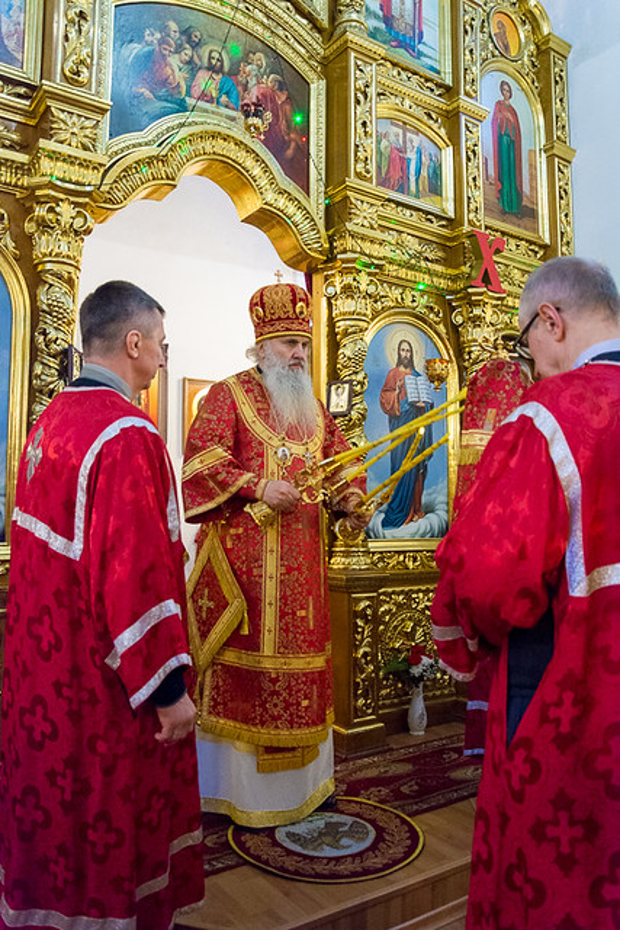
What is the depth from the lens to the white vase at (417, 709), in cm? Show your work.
Opposite edges: (420, 683), (420, 736)
Real span across the view: about 35.1 cm
Span in the image = 736 - 683 = 53 px
Focal length: about 720 px
Distance from the camera = focal length * real span / span in the image = 720 * 35.1 / 53 = 476.8 cm
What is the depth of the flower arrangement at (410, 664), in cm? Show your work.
Opposite edges: (382, 675), (424, 648)
Real span across the view: about 33.6 cm
Span in the image = sqrt((424 - 382)^2 + (675 - 648)^2) = 50 px
Distance from the camera = focal length * real span / span in the image = 720 * 33.6 / 50 = 483.8 cm
